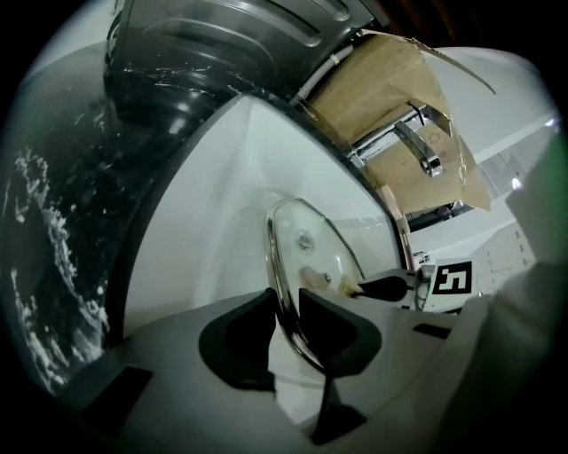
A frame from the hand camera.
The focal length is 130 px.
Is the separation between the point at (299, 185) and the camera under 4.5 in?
Nope
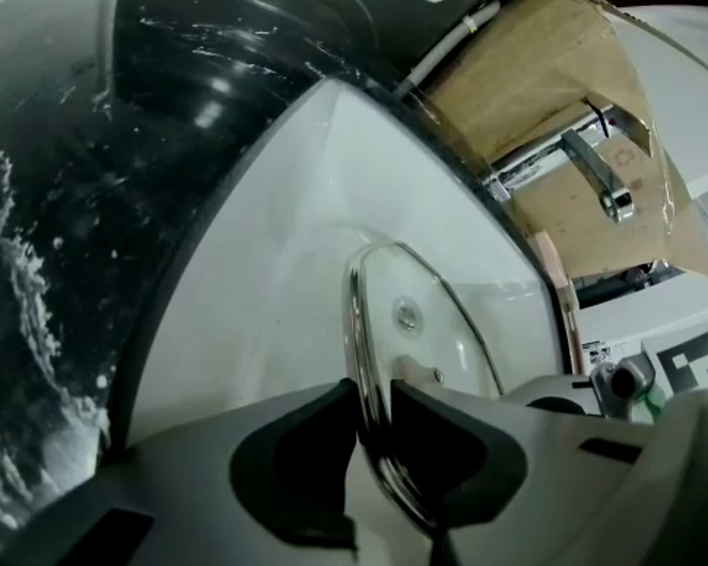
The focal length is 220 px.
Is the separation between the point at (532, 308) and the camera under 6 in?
Nope
